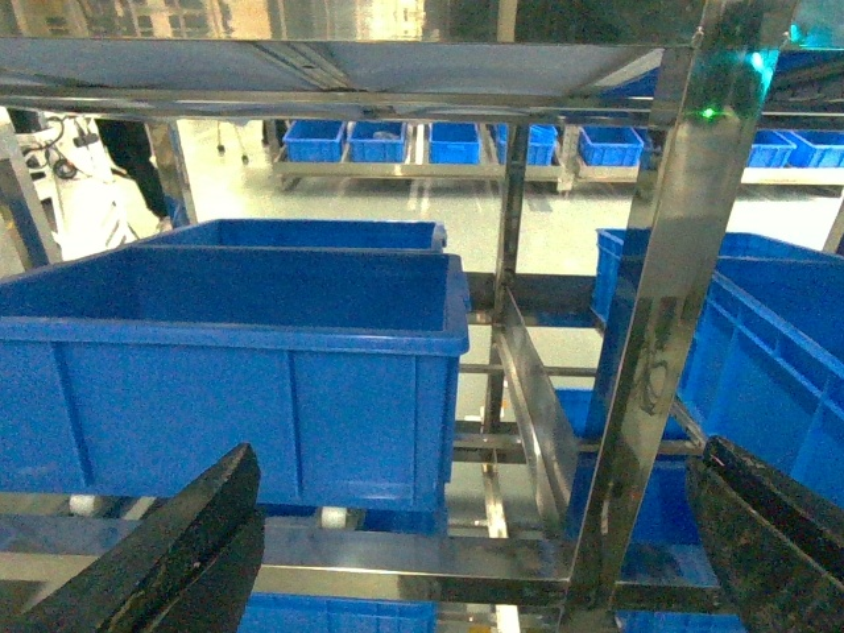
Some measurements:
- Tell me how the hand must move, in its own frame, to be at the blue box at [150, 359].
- left: 0.233 m, down: 0.165 m and forward: 0.280 m
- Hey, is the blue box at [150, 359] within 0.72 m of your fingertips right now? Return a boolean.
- true
